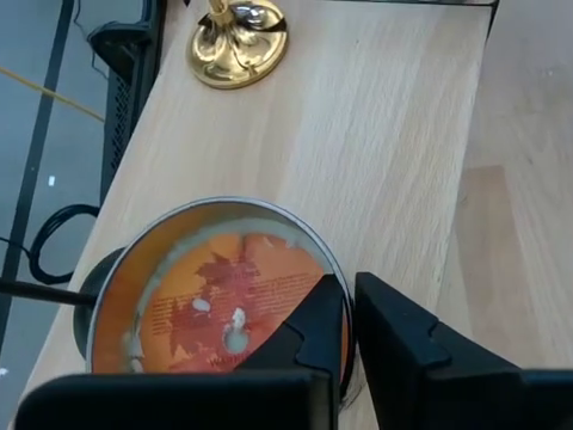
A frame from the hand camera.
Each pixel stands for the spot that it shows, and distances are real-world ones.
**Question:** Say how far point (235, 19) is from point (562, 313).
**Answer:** 30.3 cm.

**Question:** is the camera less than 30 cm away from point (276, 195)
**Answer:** Yep.

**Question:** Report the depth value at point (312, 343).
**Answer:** 6.6 cm.

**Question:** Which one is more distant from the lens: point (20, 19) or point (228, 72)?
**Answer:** Point (20, 19).

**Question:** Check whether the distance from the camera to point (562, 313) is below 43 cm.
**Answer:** Yep.

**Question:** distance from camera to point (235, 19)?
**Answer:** 23.0 cm.

